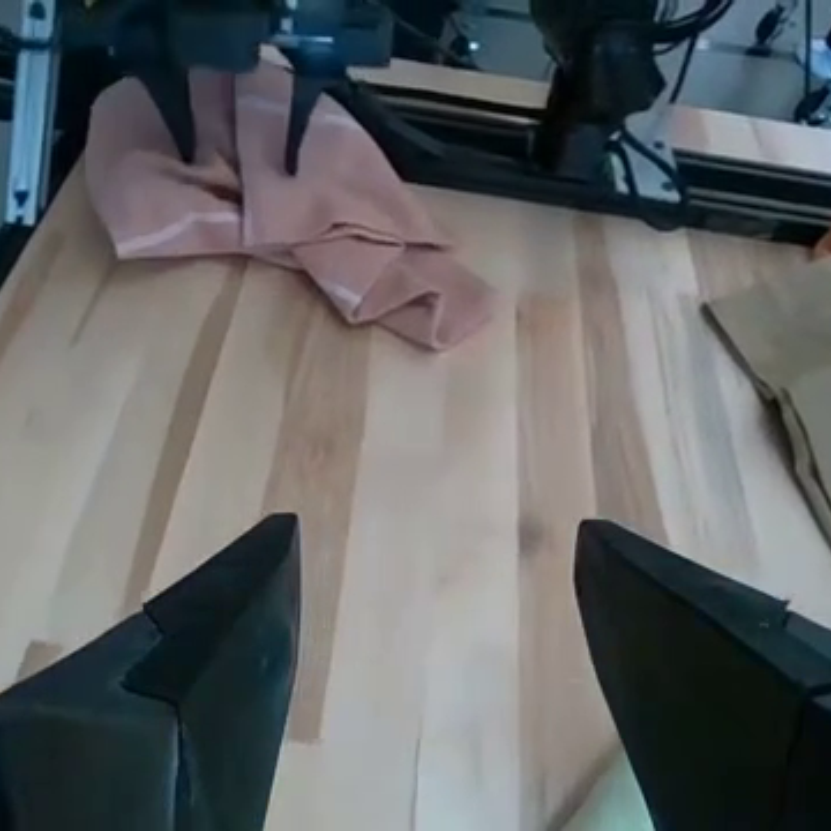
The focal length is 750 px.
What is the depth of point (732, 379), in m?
0.48
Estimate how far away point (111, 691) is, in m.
0.06
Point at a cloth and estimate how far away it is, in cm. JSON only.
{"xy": [333, 220], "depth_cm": 49.5}
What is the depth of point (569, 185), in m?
0.56
